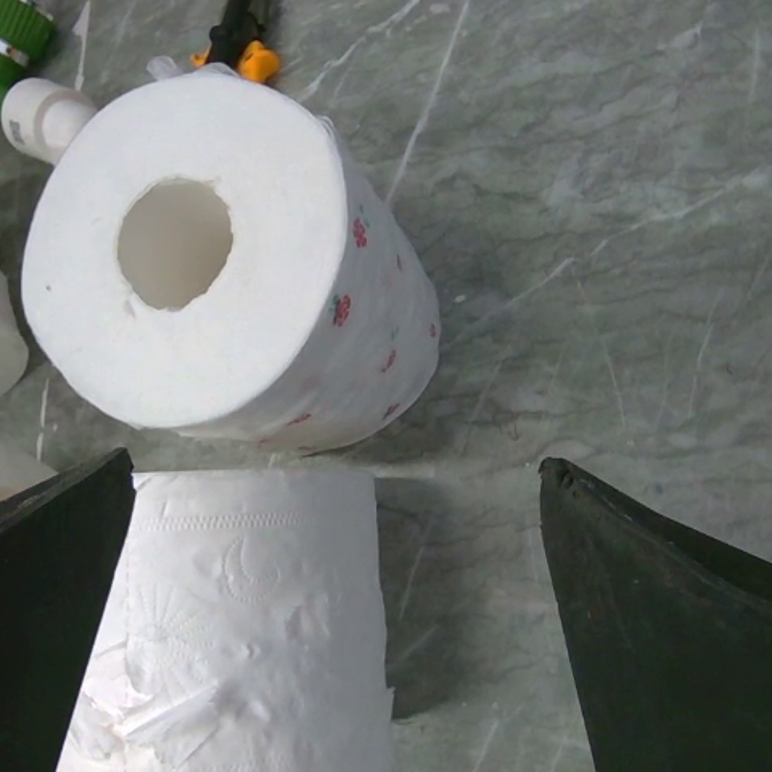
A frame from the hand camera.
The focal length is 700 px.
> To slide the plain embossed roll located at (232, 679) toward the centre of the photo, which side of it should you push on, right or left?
left
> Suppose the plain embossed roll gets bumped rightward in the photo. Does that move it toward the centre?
yes
